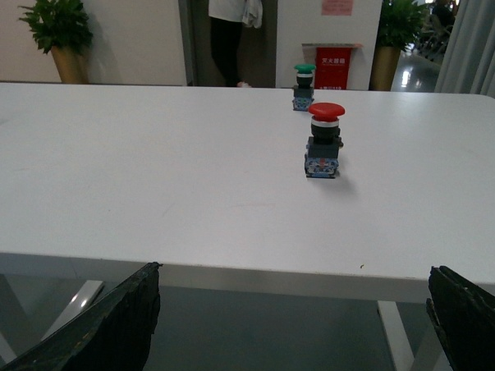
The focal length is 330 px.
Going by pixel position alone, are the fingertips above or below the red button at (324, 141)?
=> below
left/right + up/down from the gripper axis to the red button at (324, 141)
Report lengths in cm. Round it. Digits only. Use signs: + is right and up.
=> 5, -5
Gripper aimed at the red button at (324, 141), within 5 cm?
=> no
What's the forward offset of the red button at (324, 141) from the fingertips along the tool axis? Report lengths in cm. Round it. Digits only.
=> 24
